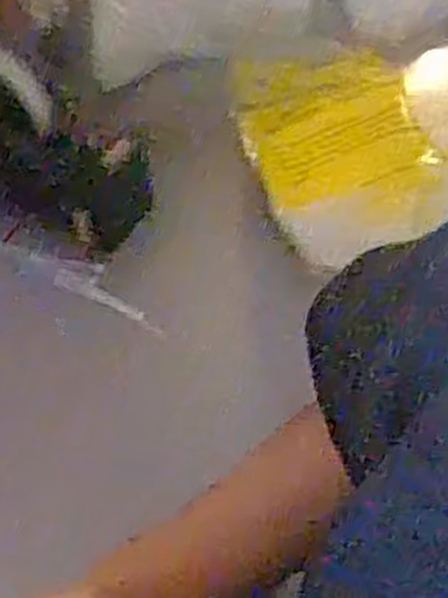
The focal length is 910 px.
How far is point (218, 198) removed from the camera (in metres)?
0.675

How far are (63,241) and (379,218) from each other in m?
0.227

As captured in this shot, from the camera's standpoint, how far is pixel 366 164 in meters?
0.674

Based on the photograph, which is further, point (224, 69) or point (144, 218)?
point (224, 69)

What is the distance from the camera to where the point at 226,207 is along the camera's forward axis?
0.674m

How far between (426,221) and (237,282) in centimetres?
14.0

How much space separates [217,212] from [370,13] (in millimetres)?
239

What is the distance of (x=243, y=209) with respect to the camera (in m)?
0.671

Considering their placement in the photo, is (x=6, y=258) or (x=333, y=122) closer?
(x=6, y=258)

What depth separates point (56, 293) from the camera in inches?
25.63

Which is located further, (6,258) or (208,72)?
(208,72)

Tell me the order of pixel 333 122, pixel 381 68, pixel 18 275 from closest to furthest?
pixel 18 275 → pixel 333 122 → pixel 381 68

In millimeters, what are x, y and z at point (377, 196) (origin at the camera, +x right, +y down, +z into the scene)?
(108, -72, 665)

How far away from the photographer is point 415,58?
0.805m

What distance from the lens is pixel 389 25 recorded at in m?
0.797

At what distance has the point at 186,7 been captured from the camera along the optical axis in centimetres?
72.6

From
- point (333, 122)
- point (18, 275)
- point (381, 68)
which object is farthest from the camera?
point (381, 68)

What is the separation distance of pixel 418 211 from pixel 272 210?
10.3 cm

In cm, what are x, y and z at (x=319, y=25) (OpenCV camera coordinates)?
(7.7, -22.2, 76.8)

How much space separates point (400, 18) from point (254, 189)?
0.752ft

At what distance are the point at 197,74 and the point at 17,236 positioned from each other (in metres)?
0.208

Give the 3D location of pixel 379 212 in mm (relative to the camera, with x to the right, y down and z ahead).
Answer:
(110, -61, 667)

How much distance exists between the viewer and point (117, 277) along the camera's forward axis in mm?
663
